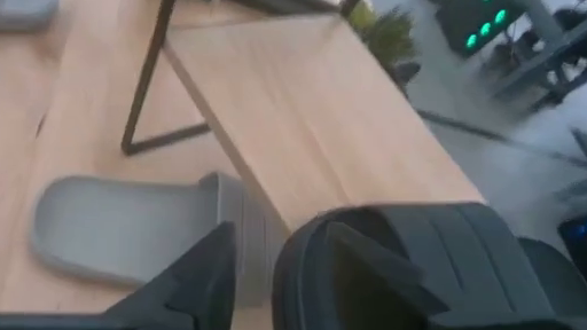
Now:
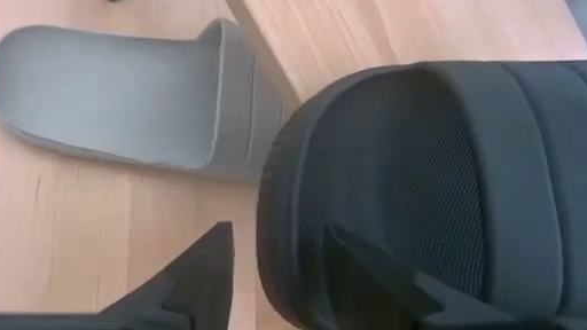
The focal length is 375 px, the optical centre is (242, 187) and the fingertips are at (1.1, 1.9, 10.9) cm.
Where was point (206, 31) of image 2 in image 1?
[204, 179]
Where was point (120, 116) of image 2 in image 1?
[135, 245]
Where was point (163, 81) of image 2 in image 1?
[170, 218]
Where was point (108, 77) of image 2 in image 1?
[126, 215]
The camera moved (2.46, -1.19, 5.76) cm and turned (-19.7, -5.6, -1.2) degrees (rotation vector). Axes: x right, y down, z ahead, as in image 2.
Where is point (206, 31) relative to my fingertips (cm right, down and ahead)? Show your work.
In image 1: (204, 179)
Lens distortion: small
Without the rotation = (204, 179) rotated by (19.7, 5.6, 1.2) degrees = (241, 43)
Parallax in x = 241 - 206 = 35 px
Pixels from centre = 241 - 242 = -1 px
Depth = (focal length * move right - pixels from centre * move ahead) / parallax = (375 * 2.46 - (-1) * 5.76) / 35 = (922.5 - (-5.76)) / 35 = 928.26 / 35 = 26.5 cm
Right of the camera = (x - centre x) * depth / focal length = (206 - 242) * 26.5 / 375 = -2.5 cm
Down from the camera = (y - centre y) * depth / focal length = (31 - 187) * 26.5 / 375 = -11.0 cm
From the fingertips = (right, down, depth) - fingertips = (-2.5, -11.0, 26.5) - (1.1, 1.9, 10.9) = (-3.6, -12.9, 15.6) cm
Would closing now pinch that exact spot? no
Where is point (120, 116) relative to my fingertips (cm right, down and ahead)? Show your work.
In image 1: (135, 245)
Lens distortion: small
Without the rotation = (135, 245) rotated by (19.7, 5.6, 1.2) degrees = (174, 113)
Parallax in x = 174 - 120 = 54 px
Pixels from centre = 174 - 242 = -68 px
Depth = (focal length * move right - pixels from centre * move ahead) / parallax = (375 * 2.46 - (-68) * 5.76) / 54 = (922.5 - (-391.68)) / 54 = 1314.18 / 54 = 24.3 cm
Right of the camera = (x - centre x) * depth / focal length = (120 - 242) * 24.3 / 375 = -7.9 cm
Down from the camera = (y - centre y) * depth / focal length = (116 - 187) * 24.3 / 375 = -4.6 cm
From the fingertips = (right, down, depth) - fingertips = (-7.9, -4.6, 24.3) - (1.1, 1.9, 10.9) = (-9.0, -6.5, 13.4) cm
Would closing now pinch that exact spot? no
